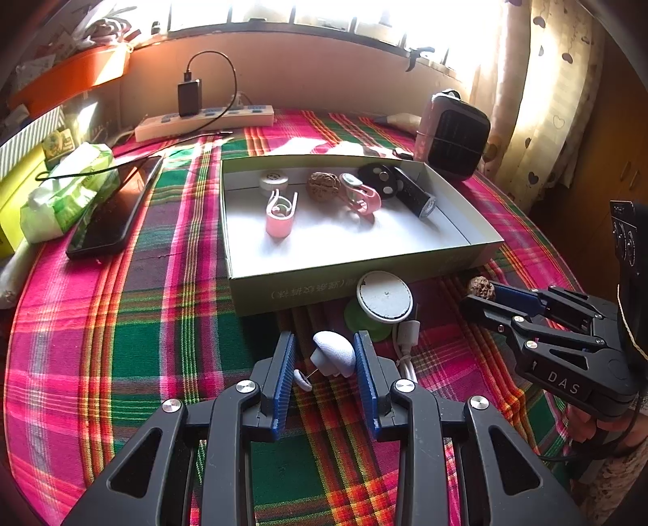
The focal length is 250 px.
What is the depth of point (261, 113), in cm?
35.0
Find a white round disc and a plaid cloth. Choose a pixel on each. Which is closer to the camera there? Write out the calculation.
White round disc: at (383, 294), depth ≈ 13.5 cm
Plaid cloth: at (113, 336), depth ≈ 11.5 cm
Comparison: 11.5 < 13.5
Answer: plaid cloth
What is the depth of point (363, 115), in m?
0.53
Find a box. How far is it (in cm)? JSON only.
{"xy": [331, 245], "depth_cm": 19.6}
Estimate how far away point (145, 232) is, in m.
0.17
